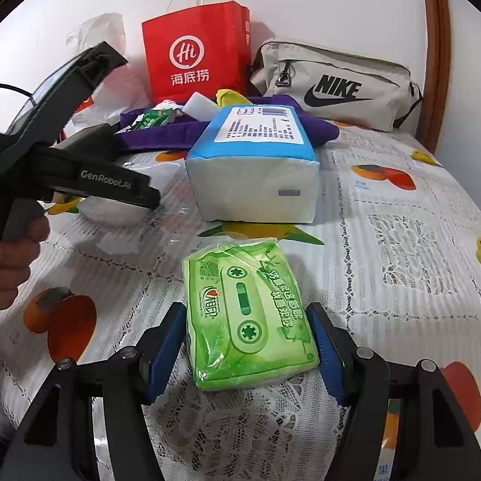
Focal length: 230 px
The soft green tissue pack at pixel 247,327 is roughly 5.2 cm across.
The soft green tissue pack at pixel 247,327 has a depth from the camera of 9.4 cm.
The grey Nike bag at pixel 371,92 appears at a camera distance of 33.3 cm.
